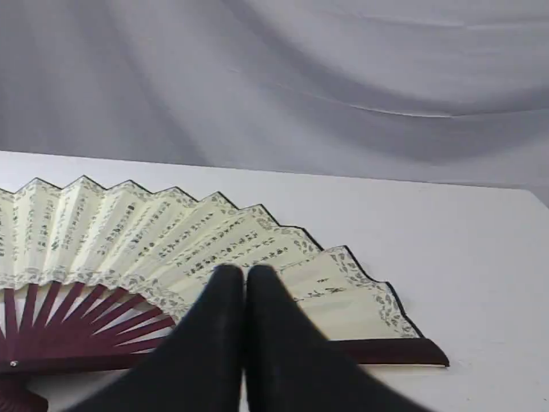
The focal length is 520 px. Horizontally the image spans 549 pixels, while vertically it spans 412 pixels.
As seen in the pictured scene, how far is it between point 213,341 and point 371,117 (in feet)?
4.994

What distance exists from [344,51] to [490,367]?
1167 millimetres

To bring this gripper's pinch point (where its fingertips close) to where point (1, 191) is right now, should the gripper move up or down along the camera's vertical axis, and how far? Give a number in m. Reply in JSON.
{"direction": "up", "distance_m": 0.039}

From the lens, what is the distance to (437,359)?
16.32 inches

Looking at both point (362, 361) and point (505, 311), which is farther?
point (505, 311)

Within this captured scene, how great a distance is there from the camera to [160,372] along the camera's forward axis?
7.1cm

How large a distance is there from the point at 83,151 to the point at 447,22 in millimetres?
1086

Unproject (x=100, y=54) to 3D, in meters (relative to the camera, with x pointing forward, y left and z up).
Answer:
(1.364, 0.468, 0.408)

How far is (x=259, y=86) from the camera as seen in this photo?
1471 mm

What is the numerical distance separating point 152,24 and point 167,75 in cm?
14.3

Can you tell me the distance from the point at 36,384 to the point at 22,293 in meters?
0.102

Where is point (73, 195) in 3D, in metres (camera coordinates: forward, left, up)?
(0.561, 0.221, 0.011)

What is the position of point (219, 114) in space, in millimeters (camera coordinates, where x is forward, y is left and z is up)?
(1496, 159, 267)

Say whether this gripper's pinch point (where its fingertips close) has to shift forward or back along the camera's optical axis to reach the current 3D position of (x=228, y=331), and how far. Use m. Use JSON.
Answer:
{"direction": "back", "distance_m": 0.036}

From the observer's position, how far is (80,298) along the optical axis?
42.4cm

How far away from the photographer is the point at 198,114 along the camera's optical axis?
148.7cm

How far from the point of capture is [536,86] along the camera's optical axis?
5.047 feet

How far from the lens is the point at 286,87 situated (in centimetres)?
148.2

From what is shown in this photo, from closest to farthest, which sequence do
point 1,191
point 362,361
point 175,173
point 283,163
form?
1. point 362,361
2. point 1,191
3. point 175,173
4. point 283,163

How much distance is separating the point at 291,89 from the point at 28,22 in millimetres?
724

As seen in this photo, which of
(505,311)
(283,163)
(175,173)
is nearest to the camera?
(505,311)

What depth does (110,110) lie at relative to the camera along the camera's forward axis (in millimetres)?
1441

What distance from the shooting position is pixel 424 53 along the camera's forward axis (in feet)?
4.819

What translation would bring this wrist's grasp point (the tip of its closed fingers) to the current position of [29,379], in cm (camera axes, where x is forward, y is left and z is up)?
(21.6, 15.2, -8.9)

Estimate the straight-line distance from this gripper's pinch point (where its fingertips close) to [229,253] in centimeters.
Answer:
38.6

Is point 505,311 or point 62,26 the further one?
point 62,26
